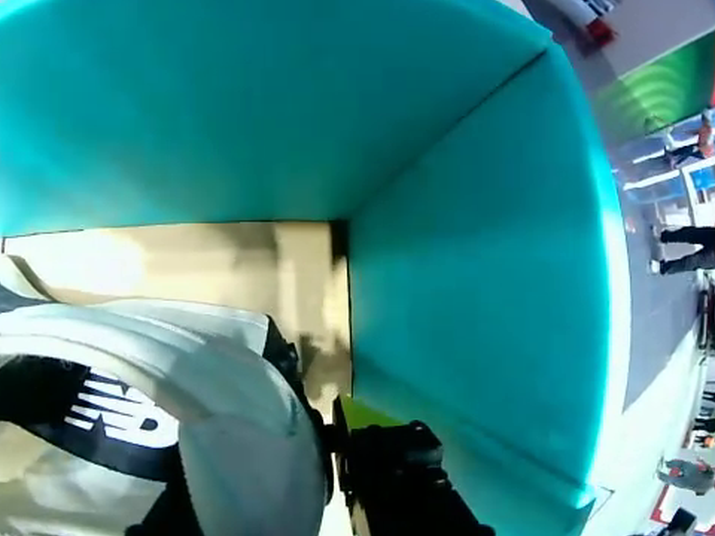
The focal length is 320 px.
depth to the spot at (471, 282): 8 cm
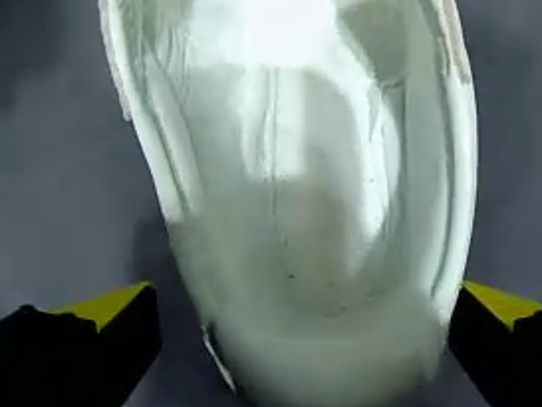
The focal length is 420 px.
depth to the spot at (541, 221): 18 cm
